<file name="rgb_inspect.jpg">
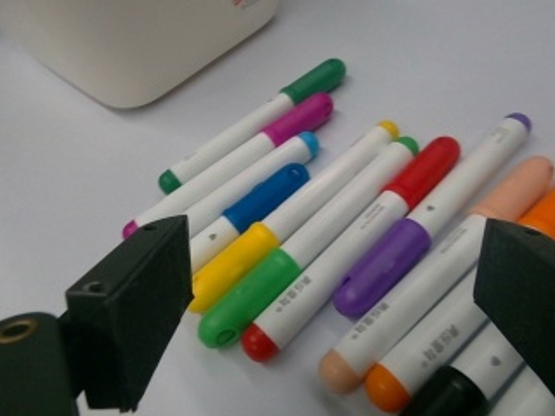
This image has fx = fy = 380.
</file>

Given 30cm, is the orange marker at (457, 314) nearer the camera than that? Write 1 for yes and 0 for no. 1
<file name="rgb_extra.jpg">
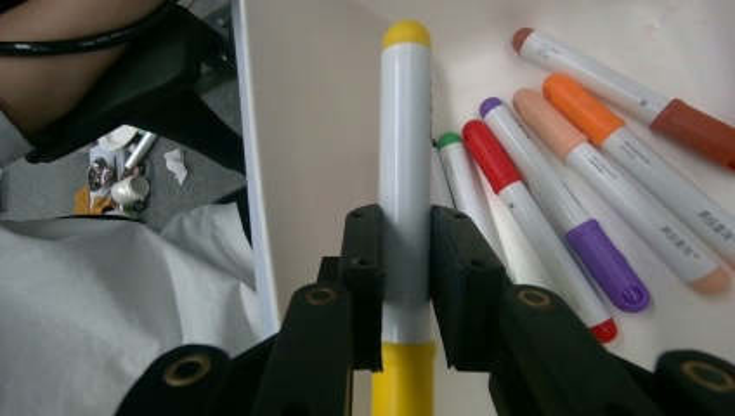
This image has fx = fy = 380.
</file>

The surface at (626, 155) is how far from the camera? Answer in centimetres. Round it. 18cm
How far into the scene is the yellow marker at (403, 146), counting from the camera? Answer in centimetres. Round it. 10cm
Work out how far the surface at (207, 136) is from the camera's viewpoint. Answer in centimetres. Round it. 48cm
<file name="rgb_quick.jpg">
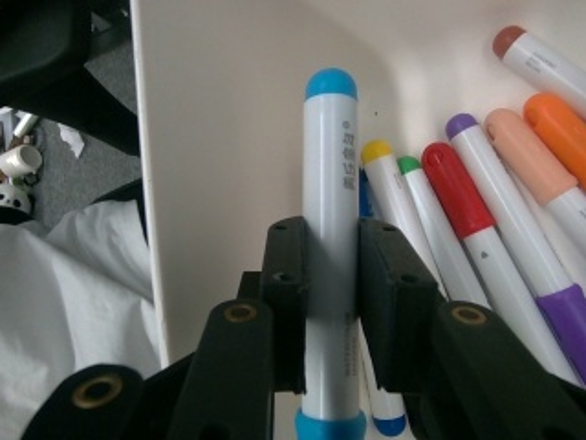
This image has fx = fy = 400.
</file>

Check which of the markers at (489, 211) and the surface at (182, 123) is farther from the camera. the markers at (489, 211)
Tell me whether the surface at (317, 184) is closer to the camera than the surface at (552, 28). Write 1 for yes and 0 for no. 1
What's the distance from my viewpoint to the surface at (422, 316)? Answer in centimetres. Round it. 7cm
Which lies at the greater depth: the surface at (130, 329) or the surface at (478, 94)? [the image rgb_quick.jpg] the surface at (130, 329)
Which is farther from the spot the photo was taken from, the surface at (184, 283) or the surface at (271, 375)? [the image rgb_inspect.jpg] the surface at (271, 375)
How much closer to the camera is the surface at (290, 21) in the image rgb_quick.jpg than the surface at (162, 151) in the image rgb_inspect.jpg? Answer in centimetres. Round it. 9cm
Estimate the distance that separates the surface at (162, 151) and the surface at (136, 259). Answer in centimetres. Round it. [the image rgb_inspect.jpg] 17cm
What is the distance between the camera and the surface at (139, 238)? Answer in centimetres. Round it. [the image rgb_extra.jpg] 38cm
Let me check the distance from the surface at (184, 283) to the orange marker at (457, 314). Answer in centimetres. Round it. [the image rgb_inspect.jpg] 10cm
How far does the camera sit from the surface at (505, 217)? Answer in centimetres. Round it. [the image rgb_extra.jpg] 21cm
